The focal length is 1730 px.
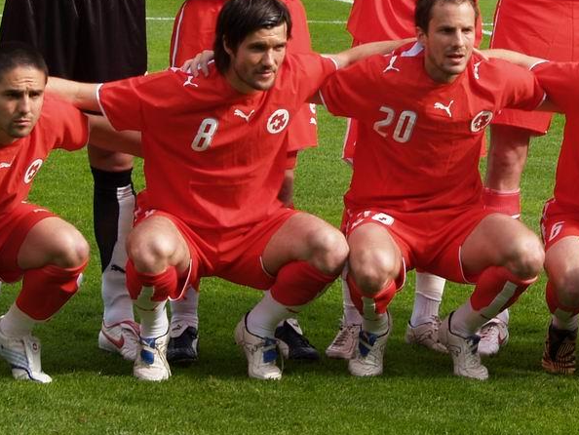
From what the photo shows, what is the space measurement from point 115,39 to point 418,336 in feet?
5.10

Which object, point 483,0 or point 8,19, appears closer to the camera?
point 8,19

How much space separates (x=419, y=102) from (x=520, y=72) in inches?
14.3

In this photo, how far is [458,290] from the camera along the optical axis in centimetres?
725

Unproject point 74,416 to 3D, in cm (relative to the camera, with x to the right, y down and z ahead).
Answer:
(-65, 61, 539)

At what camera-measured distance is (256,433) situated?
5244mm

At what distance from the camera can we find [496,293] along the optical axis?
19.0ft

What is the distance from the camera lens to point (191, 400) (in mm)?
5604

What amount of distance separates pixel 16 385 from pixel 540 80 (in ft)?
6.67

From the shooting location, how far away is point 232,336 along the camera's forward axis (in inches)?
257

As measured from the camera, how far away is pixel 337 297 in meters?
7.23

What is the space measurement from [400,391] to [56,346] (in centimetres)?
132

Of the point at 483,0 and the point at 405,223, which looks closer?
the point at 405,223

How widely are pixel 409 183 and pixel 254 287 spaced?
25.2 inches

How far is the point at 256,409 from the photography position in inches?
217

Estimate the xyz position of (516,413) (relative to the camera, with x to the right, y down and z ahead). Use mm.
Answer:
(716, 617, 5492)

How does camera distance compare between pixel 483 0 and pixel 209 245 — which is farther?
pixel 483 0

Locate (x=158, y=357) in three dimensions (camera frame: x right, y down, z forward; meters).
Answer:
(-0.43, 0.46, 5.82)

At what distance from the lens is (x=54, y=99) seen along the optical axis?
18.6ft

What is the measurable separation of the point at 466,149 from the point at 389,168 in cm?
28

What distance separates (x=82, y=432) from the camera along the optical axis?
17.1ft
